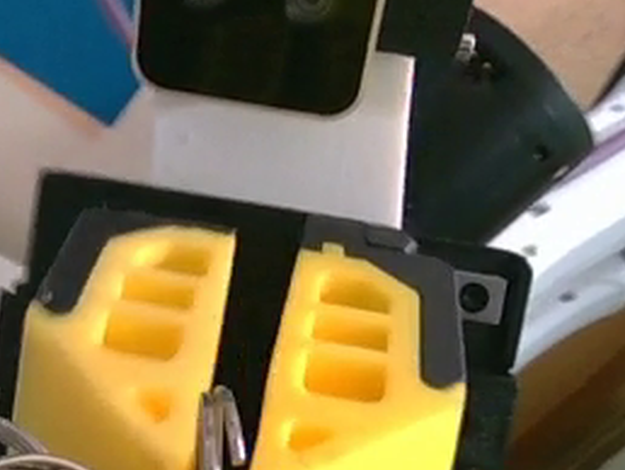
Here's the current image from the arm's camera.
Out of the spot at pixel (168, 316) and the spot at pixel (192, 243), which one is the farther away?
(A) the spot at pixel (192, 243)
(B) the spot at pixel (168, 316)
A
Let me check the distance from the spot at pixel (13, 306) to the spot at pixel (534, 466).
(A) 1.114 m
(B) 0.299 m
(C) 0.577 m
A
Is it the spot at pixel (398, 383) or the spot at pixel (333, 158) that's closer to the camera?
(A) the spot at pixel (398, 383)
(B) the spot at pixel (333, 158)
A
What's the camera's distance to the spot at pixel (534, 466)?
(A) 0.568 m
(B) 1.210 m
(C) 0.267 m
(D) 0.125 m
B
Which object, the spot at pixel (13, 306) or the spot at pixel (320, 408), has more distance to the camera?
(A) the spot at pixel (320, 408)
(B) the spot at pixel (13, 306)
B
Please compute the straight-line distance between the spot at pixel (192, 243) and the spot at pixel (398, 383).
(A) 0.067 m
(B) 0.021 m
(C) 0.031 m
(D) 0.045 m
D
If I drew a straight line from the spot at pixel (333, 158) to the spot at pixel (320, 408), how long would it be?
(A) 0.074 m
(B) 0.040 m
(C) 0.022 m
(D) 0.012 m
A
